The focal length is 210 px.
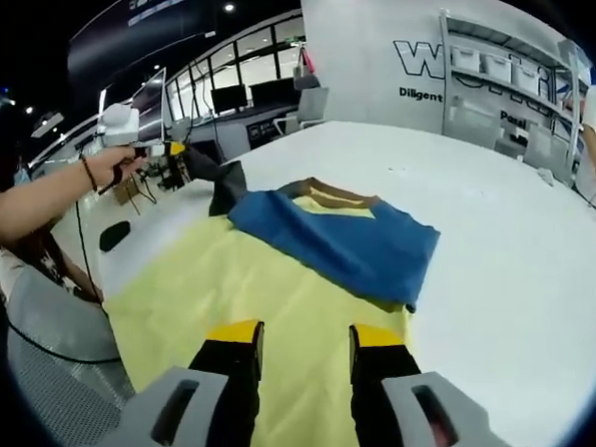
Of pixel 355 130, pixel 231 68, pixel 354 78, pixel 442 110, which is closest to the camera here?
pixel 355 130

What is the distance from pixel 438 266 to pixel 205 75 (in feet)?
18.337

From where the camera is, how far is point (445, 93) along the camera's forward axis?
161.0cm

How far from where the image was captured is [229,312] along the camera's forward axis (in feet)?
0.661

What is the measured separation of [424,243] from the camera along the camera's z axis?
0.237 meters

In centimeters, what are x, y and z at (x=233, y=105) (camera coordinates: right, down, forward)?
(-89.1, -163.4, 251.4)

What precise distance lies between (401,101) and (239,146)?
194.3 centimetres

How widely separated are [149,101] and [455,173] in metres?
0.915

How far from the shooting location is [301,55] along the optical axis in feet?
6.486

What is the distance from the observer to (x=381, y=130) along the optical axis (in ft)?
2.619

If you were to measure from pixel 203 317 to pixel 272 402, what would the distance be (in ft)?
0.387

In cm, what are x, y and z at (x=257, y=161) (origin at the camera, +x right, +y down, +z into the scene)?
(-11.6, -17.9, 58.9)

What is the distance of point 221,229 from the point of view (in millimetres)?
328

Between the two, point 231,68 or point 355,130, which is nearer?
point 355,130

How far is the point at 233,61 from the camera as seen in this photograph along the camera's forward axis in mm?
3295

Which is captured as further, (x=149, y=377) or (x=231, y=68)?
(x=231, y=68)

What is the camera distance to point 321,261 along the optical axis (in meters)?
0.247

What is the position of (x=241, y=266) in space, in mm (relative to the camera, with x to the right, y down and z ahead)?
(-71, 53, 257)

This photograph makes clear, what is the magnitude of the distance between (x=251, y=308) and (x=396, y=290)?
0.148 metres

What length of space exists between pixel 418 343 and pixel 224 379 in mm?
175

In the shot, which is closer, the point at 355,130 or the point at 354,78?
the point at 355,130

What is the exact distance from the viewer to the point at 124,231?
14.54 inches

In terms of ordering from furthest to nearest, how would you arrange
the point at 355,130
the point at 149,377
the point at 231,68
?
1. the point at 231,68
2. the point at 355,130
3. the point at 149,377
